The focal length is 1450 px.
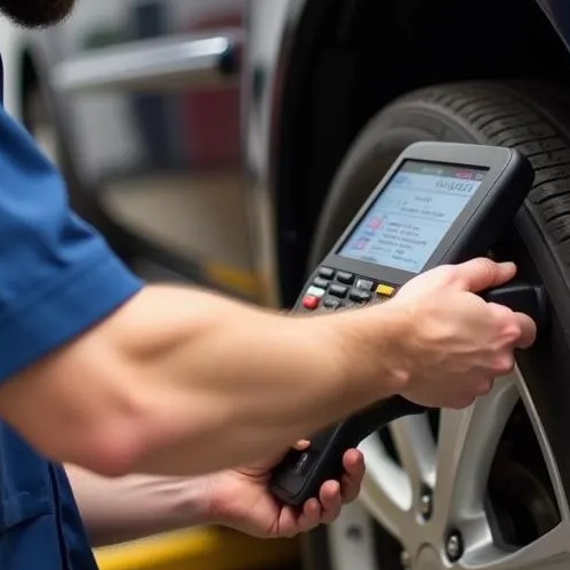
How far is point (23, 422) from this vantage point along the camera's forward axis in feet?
2.27

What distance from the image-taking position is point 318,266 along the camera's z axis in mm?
1127

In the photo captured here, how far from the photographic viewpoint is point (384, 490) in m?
1.25

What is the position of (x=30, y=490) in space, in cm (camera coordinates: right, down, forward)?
(-16, 13, 91)

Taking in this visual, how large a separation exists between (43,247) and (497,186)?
14.9 inches

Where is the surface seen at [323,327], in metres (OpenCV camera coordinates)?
(0.02, 0.02, 0.76)

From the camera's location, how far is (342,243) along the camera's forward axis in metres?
1.10

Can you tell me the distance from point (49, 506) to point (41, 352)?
0.29 m

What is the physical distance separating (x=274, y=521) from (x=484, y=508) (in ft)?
0.56

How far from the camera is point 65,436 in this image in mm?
694

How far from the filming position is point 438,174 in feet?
3.37

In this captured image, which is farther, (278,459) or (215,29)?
(215,29)

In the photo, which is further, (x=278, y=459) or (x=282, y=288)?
(x=282, y=288)

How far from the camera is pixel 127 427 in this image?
0.69 metres

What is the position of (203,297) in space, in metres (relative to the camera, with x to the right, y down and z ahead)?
(-0.04, 0.01, 0.73)

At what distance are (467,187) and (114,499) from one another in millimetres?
369

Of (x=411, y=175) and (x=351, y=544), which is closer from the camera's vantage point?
(x=411, y=175)

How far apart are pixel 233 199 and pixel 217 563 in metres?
0.48

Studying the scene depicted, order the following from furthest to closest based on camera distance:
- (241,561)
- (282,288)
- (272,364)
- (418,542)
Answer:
(241,561), (282,288), (418,542), (272,364)

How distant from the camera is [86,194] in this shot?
2378 mm

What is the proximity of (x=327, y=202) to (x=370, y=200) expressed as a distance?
231mm

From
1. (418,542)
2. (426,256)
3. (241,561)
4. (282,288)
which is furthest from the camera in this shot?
(241,561)

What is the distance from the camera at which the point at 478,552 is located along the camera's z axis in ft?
3.63
